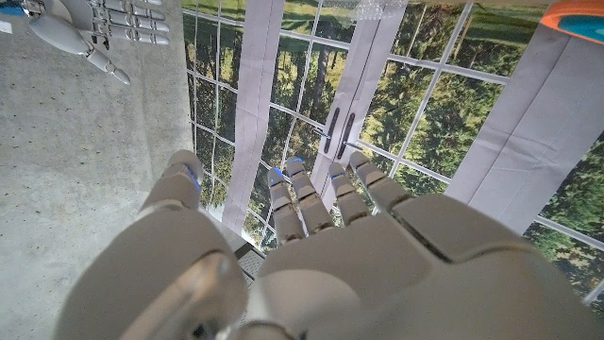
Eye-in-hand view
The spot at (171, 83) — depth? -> Looks like 0.919 meters.
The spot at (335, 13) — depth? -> Looks like 0.545 meters.
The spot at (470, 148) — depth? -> Looks like 0.443 meters.
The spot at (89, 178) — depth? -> Looks like 0.804 meters.
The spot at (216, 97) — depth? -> Looks like 0.865 meters.
